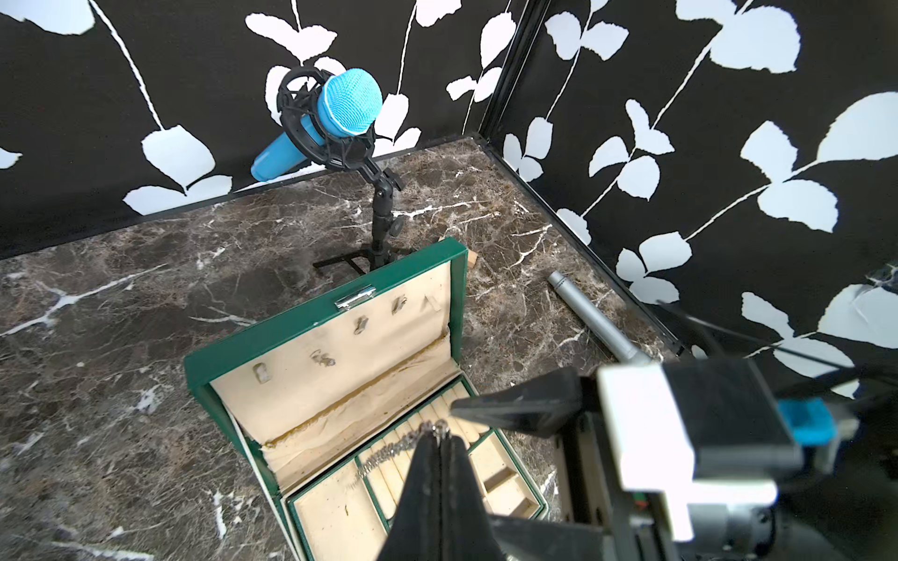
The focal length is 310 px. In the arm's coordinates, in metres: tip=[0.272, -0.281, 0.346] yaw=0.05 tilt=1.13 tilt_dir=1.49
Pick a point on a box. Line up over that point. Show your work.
Box: at (325, 380)
Where the gripper would land: (368, 503)
Error right in the picture ≈ -0.057 m
Error up in the picture ≈ 0.086 m
Picture right, in the arm's axes = (cos(yaw), sin(yaw)) = (cos(0.05), sin(0.05)) = (0.999, 0.050)
Picture up, in the arm's axes = (-sin(yaw), cos(yaw)) = (-0.050, 0.999)
Move = error right × picture right + error up × picture up = -0.057 × (0.999, 0.050) + 0.086 × (-0.050, 0.999) = (-0.061, 0.083) m
Target = tip + move = (0.272, -0.281) + (-0.061, 0.083) = (0.211, -0.198) m
Length of the move = √((-0.061)² + 0.083²) = 0.103 m
Lined up already (within 0.02 m)? 0.103 ≥ 0.02, so no
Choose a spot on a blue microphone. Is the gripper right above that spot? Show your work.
Blue microphone: at (351, 100)
Where the gripper would land: (368, 503)
Error right in the picture ≈ -0.066 m
Error up in the picture ≈ 0.255 m
Picture right, in the arm's axes = (cos(yaw), sin(yaw)) = (cos(0.05), sin(0.05)) = (0.999, 0.050)
Picture up, in the arm's axes = (-sin(yaw), cos(yaw)) = (-0.050, 0.999)
Move = error right × picture right + error up × picture up = -0.066 × (0.999, 0.050) + 0.255 × (-0.050, 0.999) = (-0.079, 0.251) m
Target = tip + move = (0.272, -0.281) + (-0.079, 0.251) = (0.193, -0.030) m
Length of the move = √((-0.079)² + 0.251²) = 0.263 m
Lined up (within 0.02 m)? 0.263 ≥ 0.02, so no
